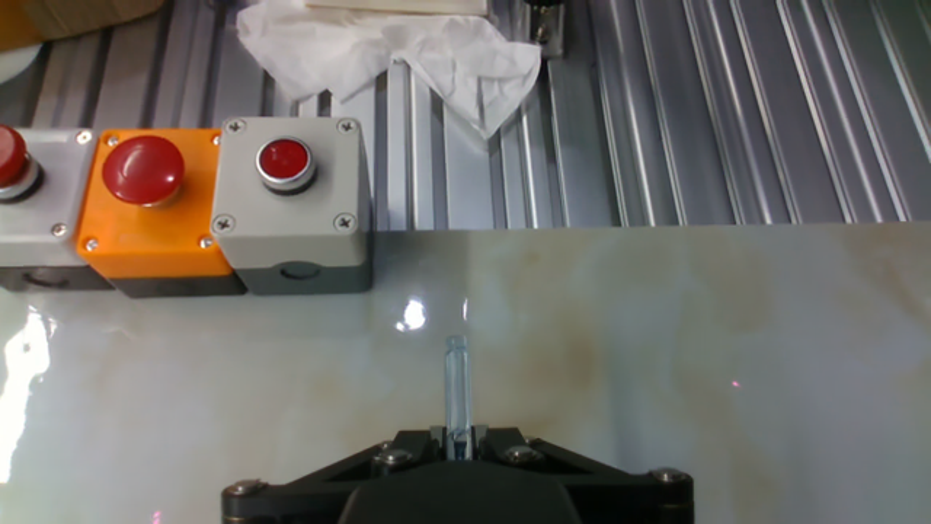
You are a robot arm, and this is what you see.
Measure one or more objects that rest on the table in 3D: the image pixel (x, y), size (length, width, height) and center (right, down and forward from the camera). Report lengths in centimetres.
gray push button box: [316, 239], [7.6, 7.5, 8.4], [-9.3, -2.7, 38.4] cm
orange emergency stop box: [146, 223], [7.8, 7.2, 8.8], [-16.8, -2.7, 37.8] cm

